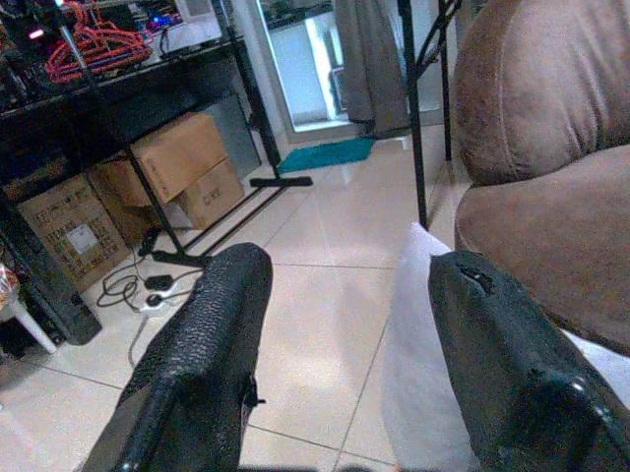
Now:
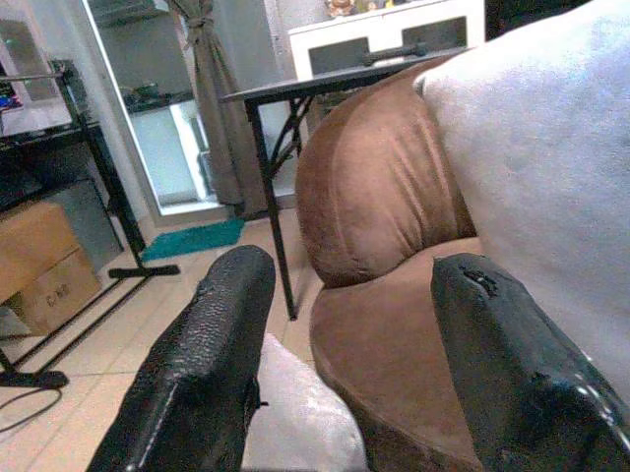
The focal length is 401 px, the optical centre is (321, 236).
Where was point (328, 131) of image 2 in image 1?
[500, 8]
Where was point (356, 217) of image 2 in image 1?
[523, 106]
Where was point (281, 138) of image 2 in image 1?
[428, 38]
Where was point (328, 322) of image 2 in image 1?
[479, 214]
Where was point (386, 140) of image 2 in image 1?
[571, 15]
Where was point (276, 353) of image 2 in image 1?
[425, 237]
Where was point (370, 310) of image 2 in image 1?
[530, 203]
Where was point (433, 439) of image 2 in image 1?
[601, 323]
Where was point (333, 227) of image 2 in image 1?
[494, 117]
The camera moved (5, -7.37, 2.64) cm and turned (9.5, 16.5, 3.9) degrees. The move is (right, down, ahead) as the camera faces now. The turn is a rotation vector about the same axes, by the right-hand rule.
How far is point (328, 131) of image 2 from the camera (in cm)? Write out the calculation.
Match in image 1: (500, 8)
Lens distortion: small
Without the rotation = (500, 8) rotated by (-9.5, -16.5, -3.9) degrees = (355, 96)
Shift in y = 96 - 131 = -35 px
Pixels from centre = 96 - 236 = -140 px
Depth = (focal length · move down - pixels from centre · move ahead) / shift = (401 · (-7.37) - (-140) · 2.64) / (-35) = (-2955.37 - (-369.6)) / (-35) = -2585.77 / (-35) = 73.9 cm
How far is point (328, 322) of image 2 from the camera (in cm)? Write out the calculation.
Match in image 1: (479, 214)
Lens distortion: small
Without the rotation = (479, 214) rotated by (-9.5, -16.5, -3.9) degrees = (357, 274)
Shift in y = 274 - 322 = -48 px
Pixels from centre = 274 - 236 = 38 px
Depth = (focal length · move down - pixels from centre · move ahead) / shift = (401 · (-7.37) - 38 · 2.64) / (-48) = (-2955.37 - 100.32) / (-48) = -3055.69 / (-48) = 63.7 cm
